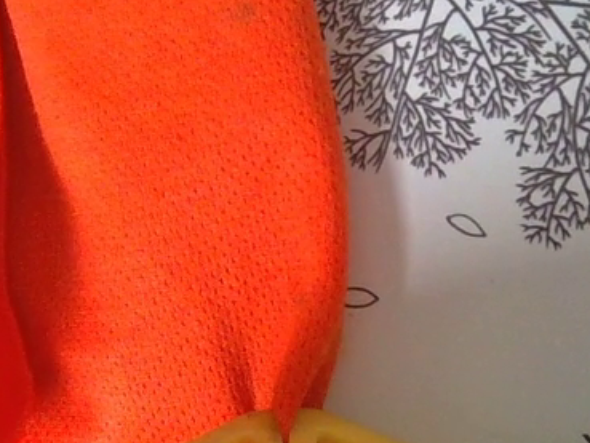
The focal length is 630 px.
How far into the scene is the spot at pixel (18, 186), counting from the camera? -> ~0.103 m
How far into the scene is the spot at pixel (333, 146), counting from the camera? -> ~0.089 m
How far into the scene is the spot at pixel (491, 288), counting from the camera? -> ~0.088 m
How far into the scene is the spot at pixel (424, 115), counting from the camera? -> ~0.092 m
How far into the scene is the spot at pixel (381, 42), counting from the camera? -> ~0.094 m
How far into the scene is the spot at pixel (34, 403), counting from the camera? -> ~0.100 m
